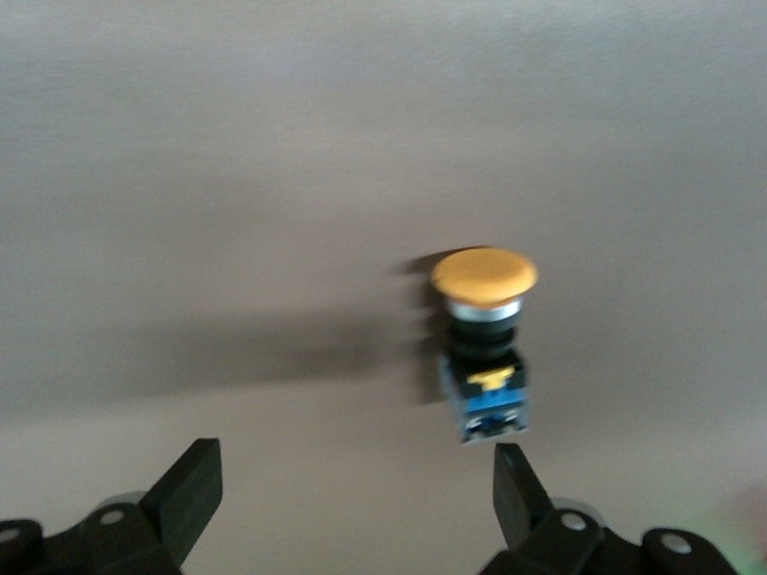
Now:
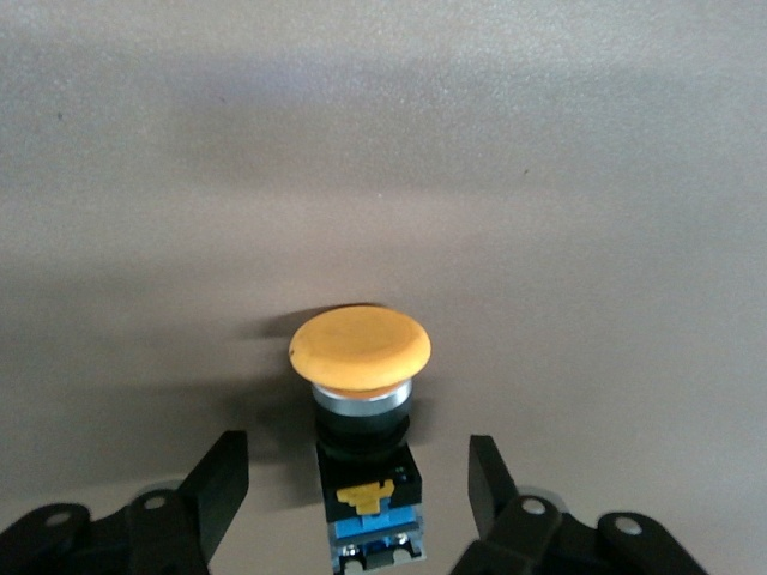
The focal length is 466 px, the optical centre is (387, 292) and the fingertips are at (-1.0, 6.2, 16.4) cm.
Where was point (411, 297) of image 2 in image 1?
[515, 240]
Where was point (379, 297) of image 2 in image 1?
[492, 240]
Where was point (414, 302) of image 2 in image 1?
[517, 244]
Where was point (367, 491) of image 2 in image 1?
[489, 375]
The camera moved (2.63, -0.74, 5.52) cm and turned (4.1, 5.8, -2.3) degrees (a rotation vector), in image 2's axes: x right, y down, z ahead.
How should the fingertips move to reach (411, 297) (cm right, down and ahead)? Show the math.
In image 1: (515, 240)
Lens distortion: small
Corrected for the turn = (515, 240) rotated by (-4.1, -5.8, 2.3) degrees = (466, 278)
Disparity in x = 466 − 411 = 55 px
Pixels from centre = 466 − 387 = 79 px
Depth = (focal length × move right − pixels from centre × move ahead) ÷ disparity = (466 × 2.63 − 79 × 5.52) ÷ 55 = (1225.58 − 436.08) ÷ 55 = 789.5 ÷ 55 = 14.4 cm
Right of the camera = (x − centre x) × depth ÷ focal length = (411 − 387) × 14.4 ÷ 466 = 0.7 cm
Down from the camera = (y − centre y) × depth ÷ focal length = (297 − 292) × 14.4 ÷ 466 = 0.2 cm
Offset = (right, down, depth) − fingertips = (0.7, 0.2, 14.4) − (-1.0, 6.2, 16.4) = (1.7, -6.0, -2.0) cm
Between the fingers? no
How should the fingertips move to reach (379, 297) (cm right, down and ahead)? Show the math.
In image 1: (492, 240)
Lens distortion: small
Corrected for the turn = (492, 240) rotated by (-4.1, -5.8, 2.3) degrees = (444, 277)
Disparity in x = 444 − 379 = 65 px
Pixels from centre = 444 − 387 = 57 px
Depth = (focal length × move right − pixels from centre × move ahead) ÷ disparity = (466 × 2.63 − 57 × 5.52) ÷ 65 = (1225.58 − 314.64) ÷ 65 = 910.94 ÷ 65 = 14.0 cm
Right of the camera = (x − centre x) × depth ÷ focal length = (379 − 387) × 14.0 ÷ 466 = -0.2 cm
Down from the camera = (y − centre y) × depth ÷ focal length = (297 − 292) × 14.0 ÷ 466 = 0.2 cm
Offset = (right, down, depth) − fingertips = (-0.2, 0.2, 14.0) − (-1.0, 6.2, 16.4) = (0.8, -6.0, -2.4) cm
Between the fingers? no
